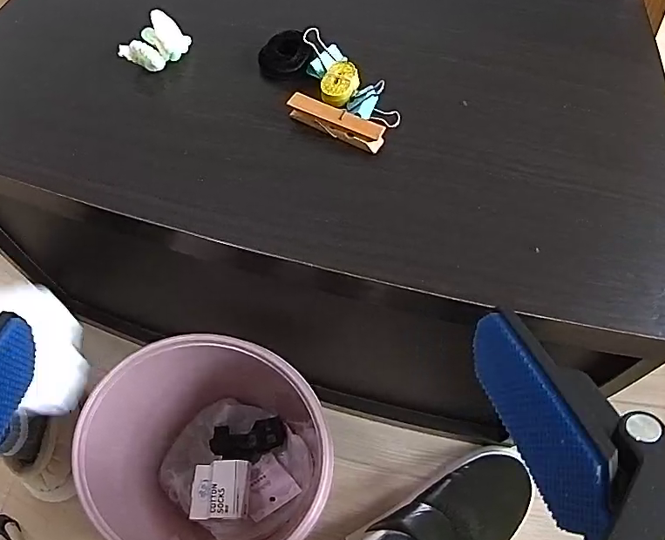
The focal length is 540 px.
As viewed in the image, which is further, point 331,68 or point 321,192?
point 331,68

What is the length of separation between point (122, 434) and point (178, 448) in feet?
0.360

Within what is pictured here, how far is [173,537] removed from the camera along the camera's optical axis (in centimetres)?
46.7

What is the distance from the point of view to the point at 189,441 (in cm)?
56.6

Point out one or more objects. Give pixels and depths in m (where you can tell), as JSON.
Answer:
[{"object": "white wad", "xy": [43, 352]}, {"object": "bin", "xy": [112, 439], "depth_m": 0.450}, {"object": "dark desk", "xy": [426, 195], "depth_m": 0.293}]

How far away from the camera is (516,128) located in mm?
312

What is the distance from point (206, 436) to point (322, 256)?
1.221 ft

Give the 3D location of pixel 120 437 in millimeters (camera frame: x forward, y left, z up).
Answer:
(464, 191, -166)

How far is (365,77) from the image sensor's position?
0.334 meters

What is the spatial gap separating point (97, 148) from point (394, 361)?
0.941 feet

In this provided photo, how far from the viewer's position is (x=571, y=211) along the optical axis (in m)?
0.285

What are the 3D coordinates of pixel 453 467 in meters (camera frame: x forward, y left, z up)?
(0.568, -0.140, -0.225)

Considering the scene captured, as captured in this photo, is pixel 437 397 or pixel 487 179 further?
pixel 437 397

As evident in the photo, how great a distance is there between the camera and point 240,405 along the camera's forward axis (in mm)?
575

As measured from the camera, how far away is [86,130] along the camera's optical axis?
0.322 m

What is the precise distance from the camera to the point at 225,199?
0.968 ft

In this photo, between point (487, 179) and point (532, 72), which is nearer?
point (487, 179)

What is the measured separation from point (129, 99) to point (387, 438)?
1.520 feet
